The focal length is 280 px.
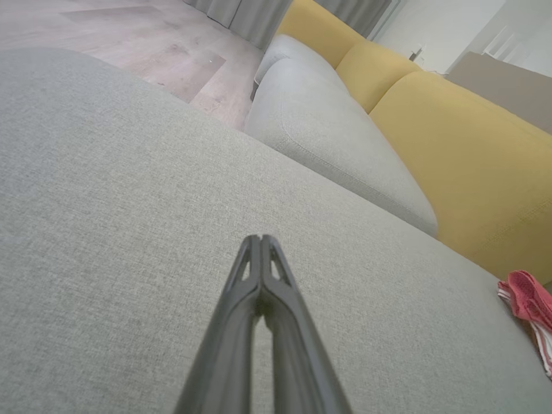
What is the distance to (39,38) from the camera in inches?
39.47

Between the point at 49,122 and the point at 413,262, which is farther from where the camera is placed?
the point at 413,262

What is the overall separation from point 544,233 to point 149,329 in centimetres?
91.2

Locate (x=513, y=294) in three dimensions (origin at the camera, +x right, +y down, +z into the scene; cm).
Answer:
(39.0, 14.3, 46.4)

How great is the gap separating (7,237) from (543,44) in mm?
2296

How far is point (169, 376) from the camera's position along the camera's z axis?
0.473 ft

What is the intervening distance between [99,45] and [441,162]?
4.900ft

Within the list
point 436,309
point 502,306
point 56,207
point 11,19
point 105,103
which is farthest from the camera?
point 11,19

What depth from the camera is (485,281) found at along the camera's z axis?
0.530m

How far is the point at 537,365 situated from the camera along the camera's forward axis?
1.273 feet

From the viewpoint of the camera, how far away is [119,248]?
0.582 ft

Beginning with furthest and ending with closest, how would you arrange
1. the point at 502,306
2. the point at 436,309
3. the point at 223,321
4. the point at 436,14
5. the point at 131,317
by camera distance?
the point at 436,14 > the point at 502,306 > the point at 436,309 > the point at 131,317 > the point at 223,321

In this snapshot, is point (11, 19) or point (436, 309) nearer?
point (436, 309)

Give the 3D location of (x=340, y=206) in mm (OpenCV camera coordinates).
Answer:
(90, -1, 401)

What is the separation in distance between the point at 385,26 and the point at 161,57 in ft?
8.232

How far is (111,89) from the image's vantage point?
321 mm

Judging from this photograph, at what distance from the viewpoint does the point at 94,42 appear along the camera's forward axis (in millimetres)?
1219

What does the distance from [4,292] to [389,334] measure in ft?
0.927

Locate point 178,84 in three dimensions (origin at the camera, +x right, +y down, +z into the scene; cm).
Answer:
(-48.1, -60.3, 137.6)

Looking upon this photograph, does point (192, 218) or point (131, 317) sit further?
point (192, 218)

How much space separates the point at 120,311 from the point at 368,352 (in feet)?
0.627

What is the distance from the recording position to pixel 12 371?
0.366 ft

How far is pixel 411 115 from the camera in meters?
1.297
